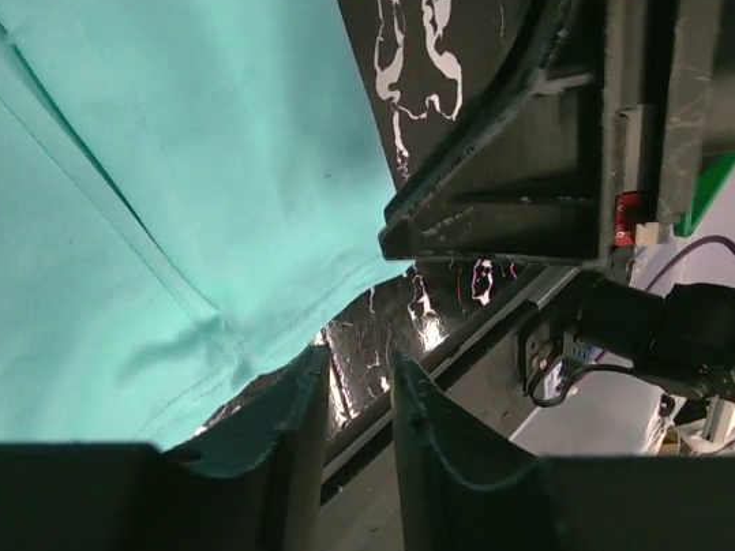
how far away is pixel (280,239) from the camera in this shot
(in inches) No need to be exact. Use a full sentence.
From the viewpoint of this photo, pixel (280,239) is 9 in away.

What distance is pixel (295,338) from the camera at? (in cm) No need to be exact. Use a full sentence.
Along the camera's viewing axis, pixel (295,338) is 26 cm out.

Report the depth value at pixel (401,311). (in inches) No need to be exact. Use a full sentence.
Pixel (401,311) sits 13 in from the camera.

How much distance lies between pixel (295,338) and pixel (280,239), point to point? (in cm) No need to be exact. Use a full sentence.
Going straight from pixel (295,338) to pixel (280,239) covers 5 cm.

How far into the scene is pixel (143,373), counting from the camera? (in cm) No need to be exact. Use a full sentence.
Pixel (143,373) has a depth from the camera of 21 cm.

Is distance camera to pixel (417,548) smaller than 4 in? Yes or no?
Yes.

